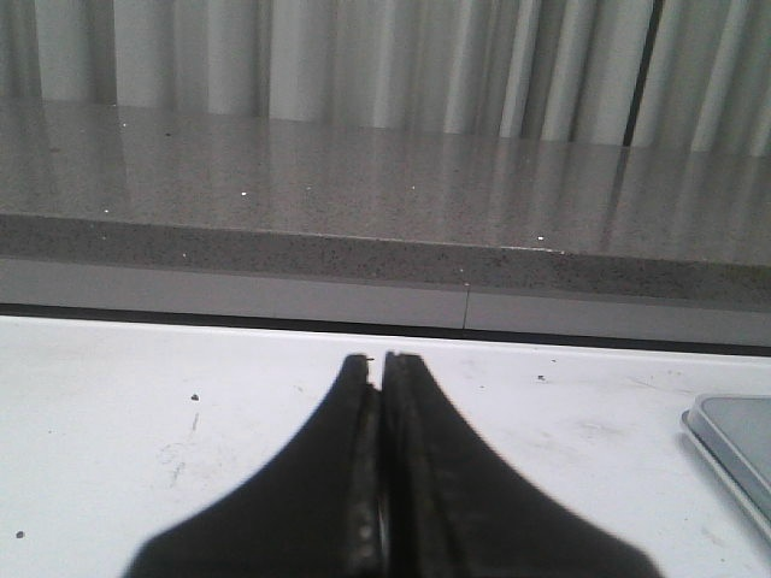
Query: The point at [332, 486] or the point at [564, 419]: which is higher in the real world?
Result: point at [332, 486]
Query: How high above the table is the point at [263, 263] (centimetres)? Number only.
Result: 6.6
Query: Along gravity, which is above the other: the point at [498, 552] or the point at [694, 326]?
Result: point at [498, 552]
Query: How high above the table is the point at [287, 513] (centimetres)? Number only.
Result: 21.6
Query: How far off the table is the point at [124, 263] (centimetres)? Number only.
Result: 5.9
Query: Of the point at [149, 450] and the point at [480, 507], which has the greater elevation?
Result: point at [480, 507]
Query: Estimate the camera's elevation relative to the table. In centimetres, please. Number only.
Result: 26.5
